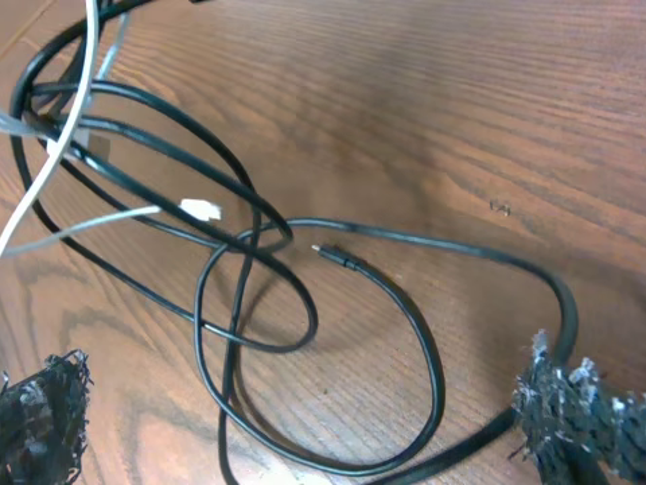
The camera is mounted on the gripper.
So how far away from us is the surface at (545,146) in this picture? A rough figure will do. 0.26 meters
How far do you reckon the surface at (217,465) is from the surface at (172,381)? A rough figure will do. 0.06 meters
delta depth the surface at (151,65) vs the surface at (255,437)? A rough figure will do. 0.24 meters
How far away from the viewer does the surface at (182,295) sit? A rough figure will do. 0.31 meters
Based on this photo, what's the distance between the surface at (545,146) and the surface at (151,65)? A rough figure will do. 0.42 meters
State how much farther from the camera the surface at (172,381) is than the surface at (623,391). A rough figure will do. 0.08 meters
